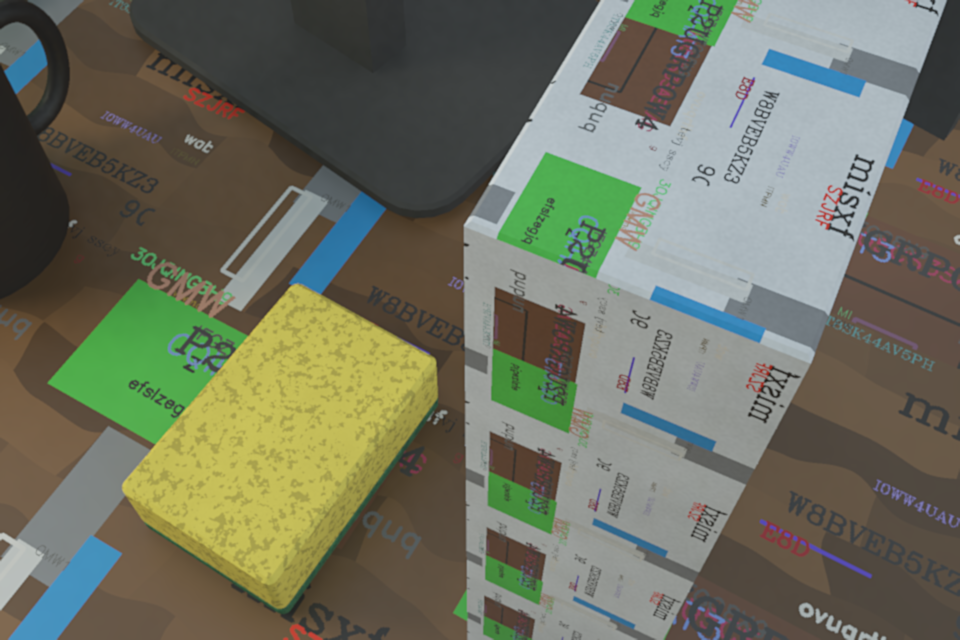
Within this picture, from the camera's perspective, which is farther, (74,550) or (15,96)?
(15,96)

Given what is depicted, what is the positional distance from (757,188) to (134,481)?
12.05 inches

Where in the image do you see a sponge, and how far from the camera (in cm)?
[286, 446], 41.6 cm

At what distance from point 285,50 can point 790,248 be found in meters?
0.445

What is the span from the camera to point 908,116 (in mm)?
386

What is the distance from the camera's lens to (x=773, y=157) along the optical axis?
0.556 feet

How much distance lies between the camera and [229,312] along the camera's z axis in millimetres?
492

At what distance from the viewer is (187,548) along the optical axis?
0.424 meters

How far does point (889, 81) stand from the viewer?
7.00 inches

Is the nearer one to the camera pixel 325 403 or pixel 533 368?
pixel 533 368

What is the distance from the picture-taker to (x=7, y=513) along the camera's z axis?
442 millimetres

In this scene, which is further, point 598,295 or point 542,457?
point 542,457

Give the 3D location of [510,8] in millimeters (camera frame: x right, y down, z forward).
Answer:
(16, -163, 579)

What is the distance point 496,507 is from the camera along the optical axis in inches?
9.76

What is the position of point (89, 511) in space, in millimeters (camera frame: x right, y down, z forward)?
(-156, 77, 442)

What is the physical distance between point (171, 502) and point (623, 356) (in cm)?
27.6

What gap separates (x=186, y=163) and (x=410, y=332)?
14.6 cm

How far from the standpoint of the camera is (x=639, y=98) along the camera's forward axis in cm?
17.6
